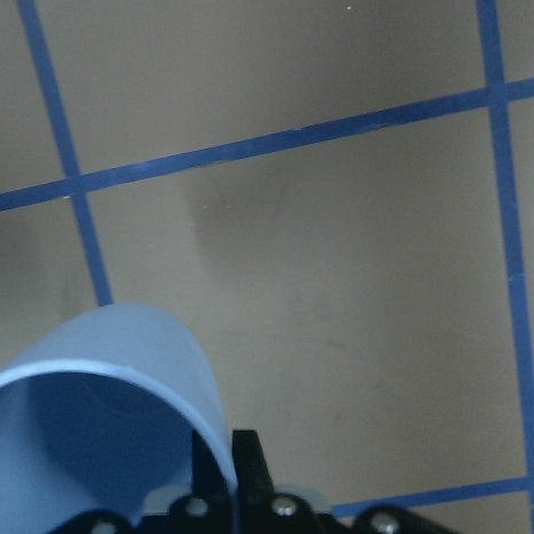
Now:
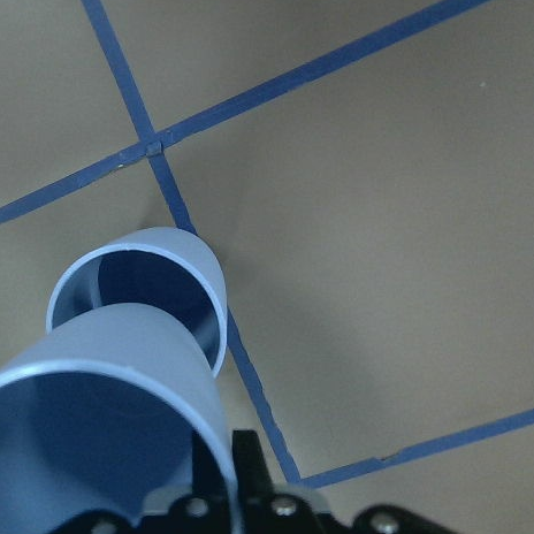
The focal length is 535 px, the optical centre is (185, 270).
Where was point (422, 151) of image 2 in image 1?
out of view
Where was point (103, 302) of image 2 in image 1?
out of view
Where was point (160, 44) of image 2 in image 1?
out of view
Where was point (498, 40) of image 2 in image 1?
[2, 246]
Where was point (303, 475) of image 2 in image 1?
out of view
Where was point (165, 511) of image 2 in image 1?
on the gripper
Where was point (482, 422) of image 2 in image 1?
out of view
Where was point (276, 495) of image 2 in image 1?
on the gripper
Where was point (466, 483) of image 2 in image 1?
out of view
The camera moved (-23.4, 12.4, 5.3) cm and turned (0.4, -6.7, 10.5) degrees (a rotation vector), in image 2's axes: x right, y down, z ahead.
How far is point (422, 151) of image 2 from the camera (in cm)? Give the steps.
In image 1: out of view, so can't triangulate
Depth by eye ≈ 29.3 cm
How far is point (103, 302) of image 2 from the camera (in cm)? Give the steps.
In image 1: out of view, so can't triangulate
Depth by eye ≈ 31.3 cm
